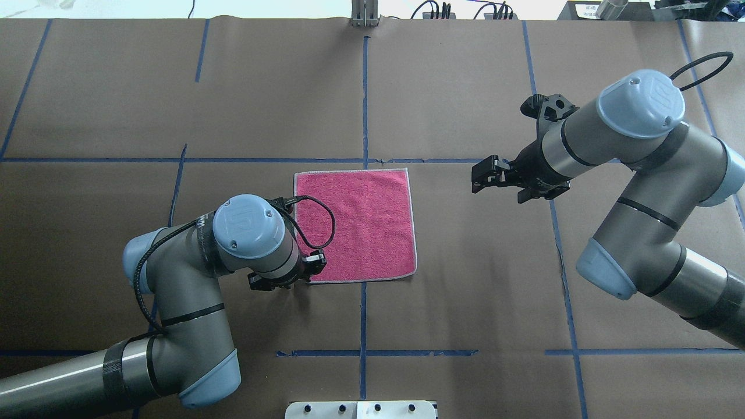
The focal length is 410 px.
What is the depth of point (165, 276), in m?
0.489
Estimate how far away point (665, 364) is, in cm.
75.6
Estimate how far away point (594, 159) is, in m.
0.506
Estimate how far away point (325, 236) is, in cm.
83.2
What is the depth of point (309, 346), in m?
0.760
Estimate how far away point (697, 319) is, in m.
0.480
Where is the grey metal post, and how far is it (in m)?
(365, 13), 0.992 m
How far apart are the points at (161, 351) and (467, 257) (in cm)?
56.1
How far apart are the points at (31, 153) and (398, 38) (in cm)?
88.0
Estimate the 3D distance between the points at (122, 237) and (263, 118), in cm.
38.5
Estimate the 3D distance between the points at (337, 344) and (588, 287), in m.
0.502
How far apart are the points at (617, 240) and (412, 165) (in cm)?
47.2
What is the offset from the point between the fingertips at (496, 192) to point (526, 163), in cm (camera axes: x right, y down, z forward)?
0.1, -3.7, -13.9
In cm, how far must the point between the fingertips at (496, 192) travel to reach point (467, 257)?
16.0
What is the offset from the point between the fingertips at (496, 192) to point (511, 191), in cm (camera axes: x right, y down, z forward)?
7.5, -0.8, 14.6
